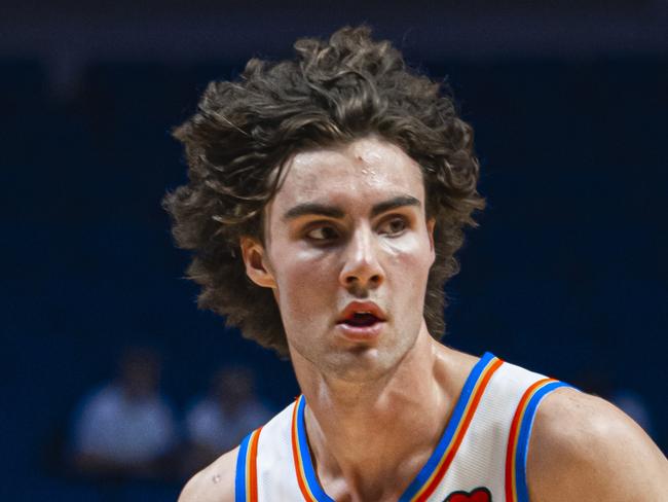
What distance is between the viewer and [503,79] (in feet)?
73.8

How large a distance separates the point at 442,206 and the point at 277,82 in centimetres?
68

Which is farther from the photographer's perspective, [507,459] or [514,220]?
[514,220]

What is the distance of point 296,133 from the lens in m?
6.35

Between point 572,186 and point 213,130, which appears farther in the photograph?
point 572,186

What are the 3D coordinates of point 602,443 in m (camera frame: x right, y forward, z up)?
(0.65, 5.70, -0.47)

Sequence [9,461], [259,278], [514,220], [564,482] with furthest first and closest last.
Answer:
[514,220]
[9,461]
[259,278]
[564,482]

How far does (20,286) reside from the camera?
20344 mm

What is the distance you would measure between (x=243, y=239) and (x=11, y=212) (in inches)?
578

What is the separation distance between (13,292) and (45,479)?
3908 mm

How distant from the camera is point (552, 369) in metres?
19.3

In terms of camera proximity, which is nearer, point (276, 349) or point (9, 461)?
point (276, 349)

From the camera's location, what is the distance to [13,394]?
61.2ft

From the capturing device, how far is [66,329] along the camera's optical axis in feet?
64.1

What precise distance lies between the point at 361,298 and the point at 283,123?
76cm

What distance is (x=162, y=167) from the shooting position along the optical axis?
21.9m

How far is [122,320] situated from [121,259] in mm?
885

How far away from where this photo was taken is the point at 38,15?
74.0 feet

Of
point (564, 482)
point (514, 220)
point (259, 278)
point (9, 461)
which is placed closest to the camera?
point (564, 482)

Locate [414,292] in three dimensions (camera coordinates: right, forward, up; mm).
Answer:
(211, 6117, -109)

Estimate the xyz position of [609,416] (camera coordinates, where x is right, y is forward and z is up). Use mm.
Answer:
(684, 5805, -409)

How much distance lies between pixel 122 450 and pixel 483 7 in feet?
24.5

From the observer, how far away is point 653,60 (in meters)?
22.1
